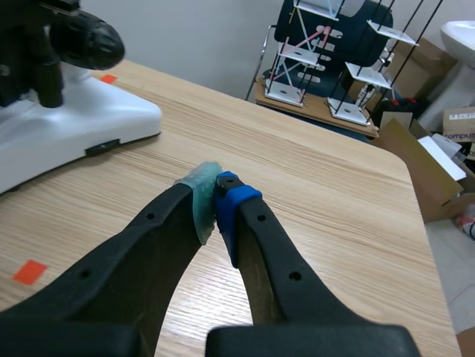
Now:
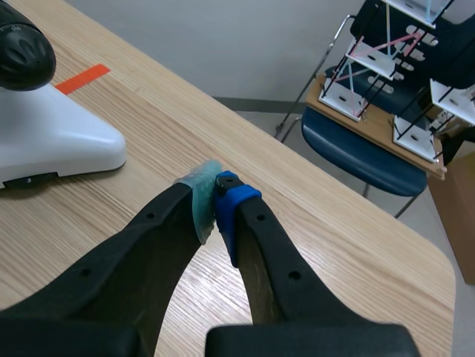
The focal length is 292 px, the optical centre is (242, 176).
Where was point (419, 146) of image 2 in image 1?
[353, 116]
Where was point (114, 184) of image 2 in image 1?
[158, 147]
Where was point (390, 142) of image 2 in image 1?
[331, 117]
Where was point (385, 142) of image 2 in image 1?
[327, 118]
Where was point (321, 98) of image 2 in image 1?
[267, 94]
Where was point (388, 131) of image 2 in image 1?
[326, 109]
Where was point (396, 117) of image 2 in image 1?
[329, 98]
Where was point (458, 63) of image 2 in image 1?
[361, 47]
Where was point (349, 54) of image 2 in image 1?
[280, 53]
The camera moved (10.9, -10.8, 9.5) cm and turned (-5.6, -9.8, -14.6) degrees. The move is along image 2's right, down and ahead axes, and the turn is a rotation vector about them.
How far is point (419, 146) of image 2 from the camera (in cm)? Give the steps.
Same point in image 1: (353, 116)
Lens distortion: small
Corrected for the turn = (353, 116) rotated by (5.6, 9.8, 14.6) degrees = (435, 119)
Disparity in y = 119 - 146 = -27 px
Pixels from centre = 119 - 176 = -57 px
Depth = (focal length · move down - pixels from centre · move ahead) / disparity = (292 · (-10.8) - (-57) · 9.5) / (-27) = (-3153.6 - (-541.5)) / (-27) = -2612.1 / (-27) = 96.7 cm
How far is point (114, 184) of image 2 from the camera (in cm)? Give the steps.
Same point in image 1: (158, 147)
Lens distortion: small
Corrected for the turn = (158, 147) rotated by (5.6, 9.8, 14.6) degrees = (222, 106)
Disparity in x = 222 - 114 = 108 px
Pixels from centre = 222 - 242 = -20 px
Depth = (focal length · move right - pixels from centre · move ahead) / disparity = (292 · 10.9 - (-20) · 9.5) / 108 = (3182.8 - (-190)) / 108 = 3372.8 / 108 = 31.2 cm
